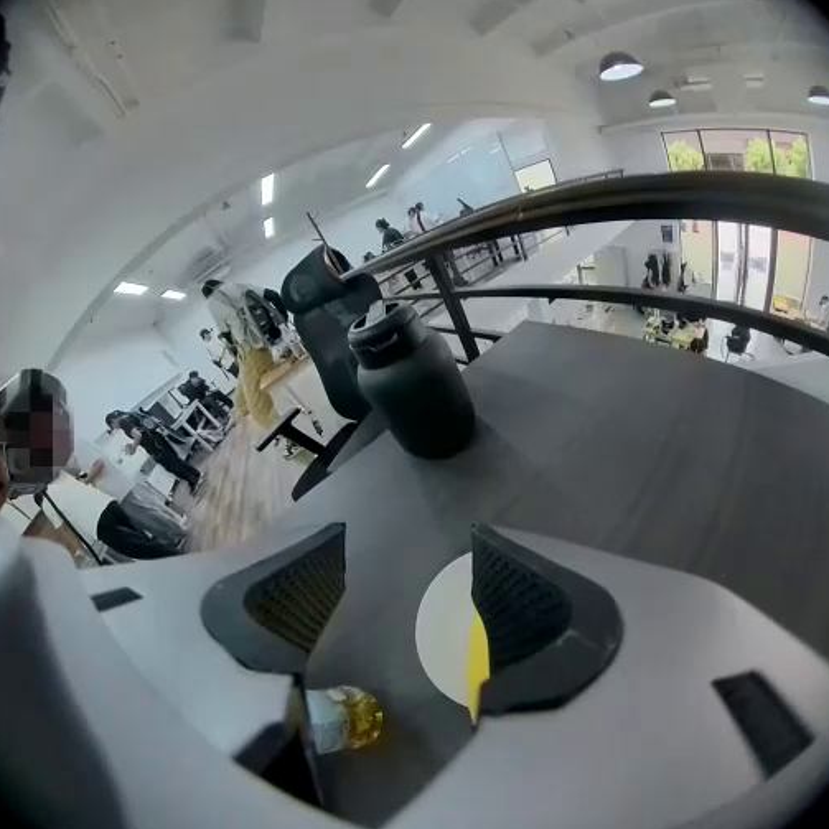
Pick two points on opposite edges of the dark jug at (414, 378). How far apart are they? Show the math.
Real size ~ 14.1 cm
Edges: (373, 408), (451, 352)
Apparent size = sqrt((451 - 373)**2 + (408 - 352)**2) = 96 px
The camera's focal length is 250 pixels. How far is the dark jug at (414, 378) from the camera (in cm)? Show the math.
Distance from the camera = focal length * real size / apparent size = 250 * 14.1 / 96 = 36.7 cm
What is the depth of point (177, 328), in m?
4.527
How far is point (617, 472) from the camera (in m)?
0.249
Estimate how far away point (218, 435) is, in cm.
421.1
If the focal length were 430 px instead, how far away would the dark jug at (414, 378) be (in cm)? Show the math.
Distance from the camera = focal length * real size / apparent size = 430 * 14.1 / 96 = 63.2 cm
